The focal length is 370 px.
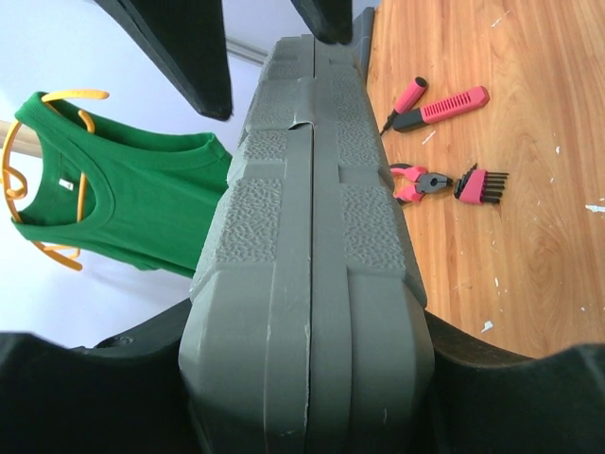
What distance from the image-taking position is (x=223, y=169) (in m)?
0.472

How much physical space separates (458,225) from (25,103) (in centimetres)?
47.7

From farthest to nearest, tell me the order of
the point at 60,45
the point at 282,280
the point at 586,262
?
the point at 60,45 → the point at 586,262 → the point at 282,280

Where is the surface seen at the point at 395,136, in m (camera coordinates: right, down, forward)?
(0.131, -0.141, 0.556)

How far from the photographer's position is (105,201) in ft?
1.611

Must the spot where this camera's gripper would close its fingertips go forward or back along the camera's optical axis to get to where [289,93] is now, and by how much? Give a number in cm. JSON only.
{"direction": "back", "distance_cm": 2.4}

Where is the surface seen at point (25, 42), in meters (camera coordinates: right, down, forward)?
(-0.563, -0.375, 0.728)

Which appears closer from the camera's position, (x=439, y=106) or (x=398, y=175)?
(x=439, y=106)

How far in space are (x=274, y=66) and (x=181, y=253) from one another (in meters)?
0.484

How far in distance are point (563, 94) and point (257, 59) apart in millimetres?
768

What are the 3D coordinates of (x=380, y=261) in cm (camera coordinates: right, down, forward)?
(1.3, 0.6, 6.9)

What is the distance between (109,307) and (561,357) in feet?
2.400

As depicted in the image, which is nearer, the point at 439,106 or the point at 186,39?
the point at 186,39

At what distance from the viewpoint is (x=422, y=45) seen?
541 millimetres

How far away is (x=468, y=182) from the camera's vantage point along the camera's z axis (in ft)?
1.273

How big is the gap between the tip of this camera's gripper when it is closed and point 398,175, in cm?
39.8

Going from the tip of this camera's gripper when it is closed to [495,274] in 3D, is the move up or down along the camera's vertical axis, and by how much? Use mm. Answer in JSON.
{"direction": "down", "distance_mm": 23}

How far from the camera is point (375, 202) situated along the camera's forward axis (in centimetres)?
8.2

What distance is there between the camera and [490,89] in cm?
39.6

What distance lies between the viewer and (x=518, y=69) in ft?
1.201

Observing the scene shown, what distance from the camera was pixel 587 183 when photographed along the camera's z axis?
0.924 ft

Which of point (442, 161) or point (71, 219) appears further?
point (71, 219)

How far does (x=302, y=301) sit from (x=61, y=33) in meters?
0.962

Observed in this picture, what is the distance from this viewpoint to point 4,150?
0.429 metres

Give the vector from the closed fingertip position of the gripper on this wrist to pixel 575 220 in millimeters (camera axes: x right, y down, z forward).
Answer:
(208, -26, 135)

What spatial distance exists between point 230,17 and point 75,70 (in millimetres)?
351

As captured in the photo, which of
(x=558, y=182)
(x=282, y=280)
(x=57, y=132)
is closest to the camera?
(x=282, y=280)
